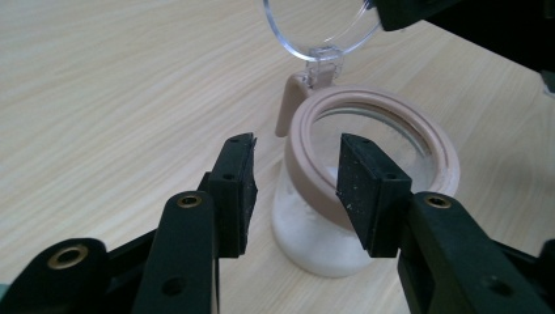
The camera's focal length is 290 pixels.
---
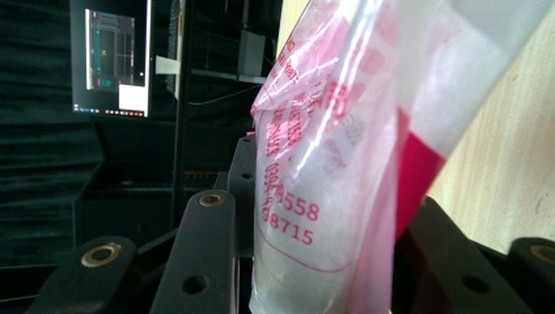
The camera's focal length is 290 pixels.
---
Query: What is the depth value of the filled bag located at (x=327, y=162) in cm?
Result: 5.8 centimetres.
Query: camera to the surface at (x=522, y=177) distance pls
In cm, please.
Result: 15.8 centimetres.
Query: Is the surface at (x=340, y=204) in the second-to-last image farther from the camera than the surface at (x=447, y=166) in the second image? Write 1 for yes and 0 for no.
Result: 0
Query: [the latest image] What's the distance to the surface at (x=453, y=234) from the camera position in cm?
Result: 6.5 centimetres.
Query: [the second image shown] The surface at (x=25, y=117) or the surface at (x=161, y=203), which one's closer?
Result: The surface at (x=161, y=203).
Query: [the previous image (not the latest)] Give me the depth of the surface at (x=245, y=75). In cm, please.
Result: 29.2 centimetres.
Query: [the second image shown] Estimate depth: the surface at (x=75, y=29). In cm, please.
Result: 191.7 centimetres.
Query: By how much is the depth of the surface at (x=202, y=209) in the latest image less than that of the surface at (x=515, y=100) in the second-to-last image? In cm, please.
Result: 24.6 centimetres.
